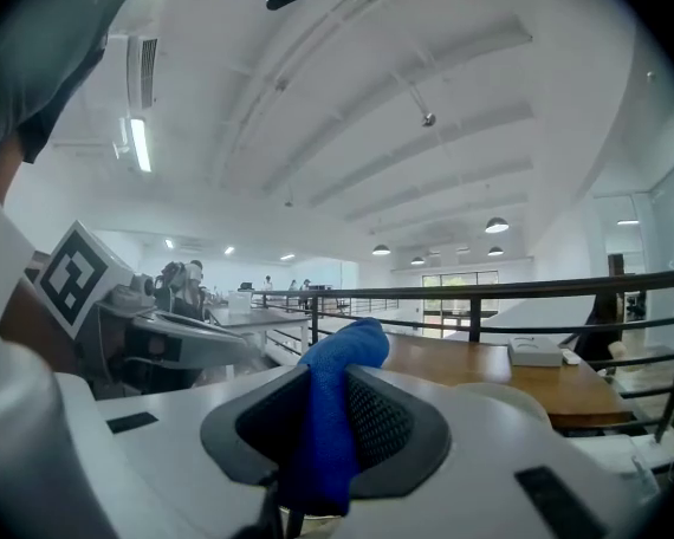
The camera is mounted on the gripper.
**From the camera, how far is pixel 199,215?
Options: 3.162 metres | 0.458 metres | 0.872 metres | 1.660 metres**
3.162 metres

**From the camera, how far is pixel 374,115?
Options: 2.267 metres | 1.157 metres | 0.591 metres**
2.267 metres

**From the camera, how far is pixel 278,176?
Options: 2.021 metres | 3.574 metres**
3.574 metres

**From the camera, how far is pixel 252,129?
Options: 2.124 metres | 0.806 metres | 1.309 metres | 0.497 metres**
2.124 metres

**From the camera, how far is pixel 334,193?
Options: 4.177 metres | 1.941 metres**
4.177 metres

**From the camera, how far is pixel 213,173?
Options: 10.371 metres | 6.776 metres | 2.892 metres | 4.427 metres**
2.892 metres

